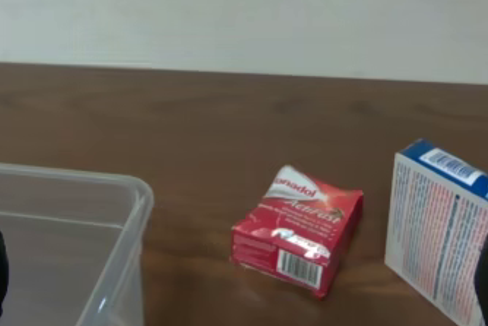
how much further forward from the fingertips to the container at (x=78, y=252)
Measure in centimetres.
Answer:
19.4 centimetres
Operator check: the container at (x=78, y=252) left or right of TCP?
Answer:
Left
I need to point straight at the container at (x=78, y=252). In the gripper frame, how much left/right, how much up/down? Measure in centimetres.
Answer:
12.1 centimetres to the left, then 17.7 centimetres down
